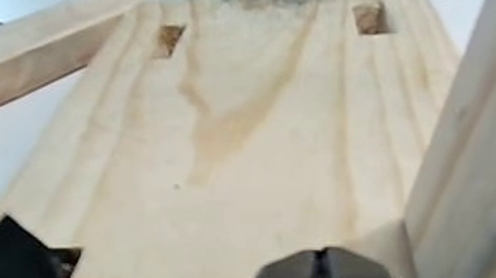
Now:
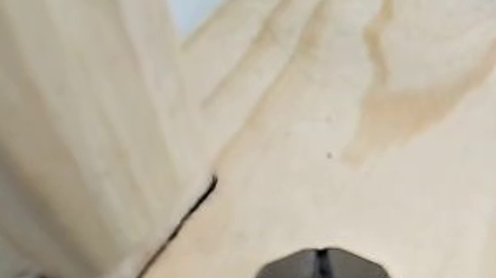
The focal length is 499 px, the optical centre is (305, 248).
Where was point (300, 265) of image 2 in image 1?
on the gripper
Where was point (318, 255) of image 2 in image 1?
on the gripper
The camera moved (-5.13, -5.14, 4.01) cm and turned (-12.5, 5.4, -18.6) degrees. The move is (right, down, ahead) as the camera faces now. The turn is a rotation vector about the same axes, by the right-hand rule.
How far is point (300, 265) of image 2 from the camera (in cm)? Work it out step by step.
Same point in image 1: it moves with the camera, so can't triangulate
Depth ≈ 8.6 cm
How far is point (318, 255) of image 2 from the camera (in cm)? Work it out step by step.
Same point in image 1: it moves with the camera, so can't triangulate
Depth ≈ 9.2 cm
